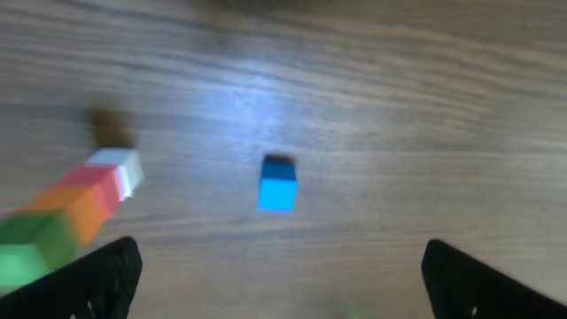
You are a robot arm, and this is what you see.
Input: To set a cup down right next to the orange cube at pixel (x=73, y=199), which side of the image should it go on, left or right?
Output: left
Input: Which way would a fan aimed from the orange cube at pixel (x=73, y=199) at the small blue plastic cube at pixel (x=278, y=181) push the air, left or right as seen by the camera?
Output: right
Input: If a waterline drawn on the image rose steadily from its bottom edge, which of the green cube at pixel (x=38, y=242) or the small blue plastic cube at pixel (x=278, y=181) would it reach last?
Output: the small blue plastic cube
Input: After turning the picture upside down, would the small blue plastic cube at pixel (x=278, y=181) end up nearer the bottom edge than the green cube at pixel (x=38, y=242)?
Output: yes
Input: A vertical line starts at the photo's centre and slides sideways. To cross the green cube at pixel (x=38, y=242) before reaching a side edge, which way should it slide, left or right?
Output: left
